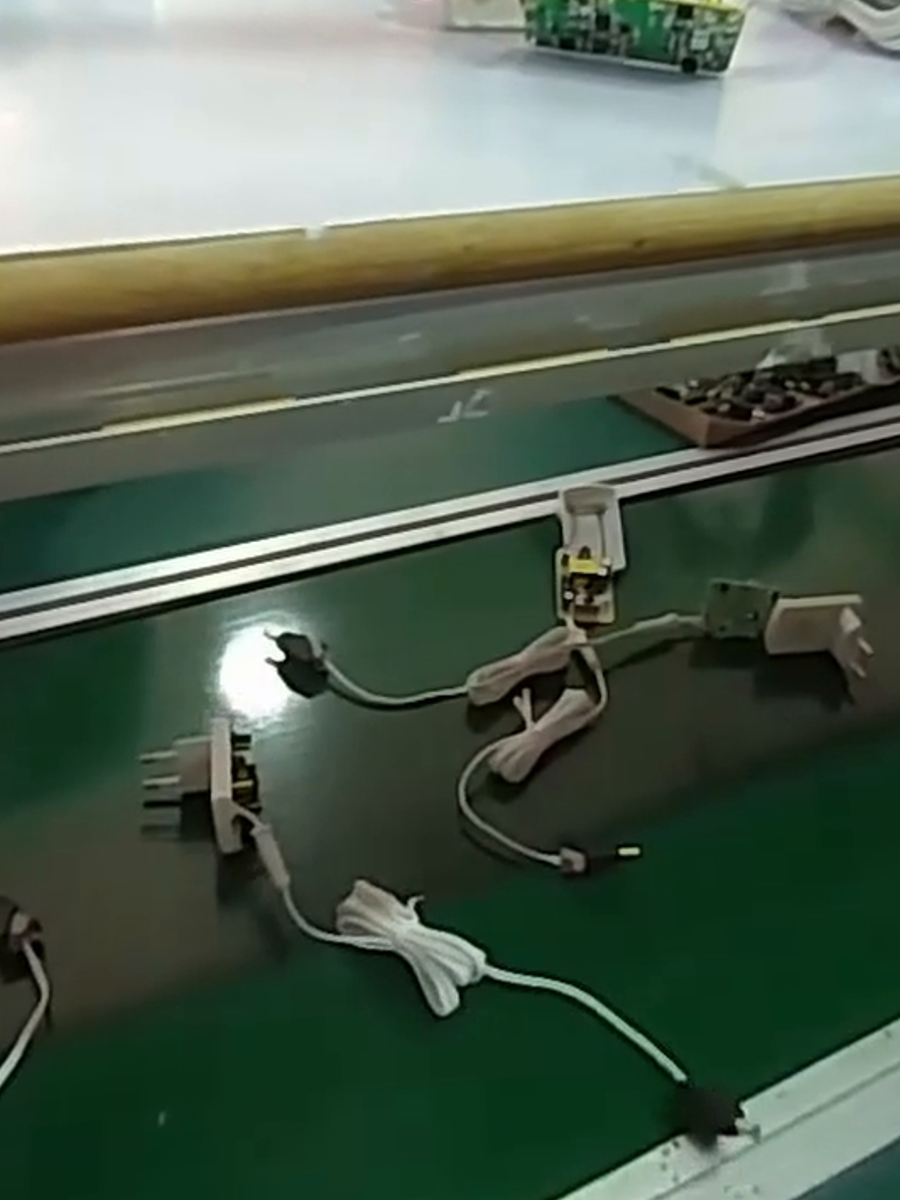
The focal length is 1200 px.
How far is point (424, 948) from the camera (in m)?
0.517
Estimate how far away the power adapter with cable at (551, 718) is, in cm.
70.0
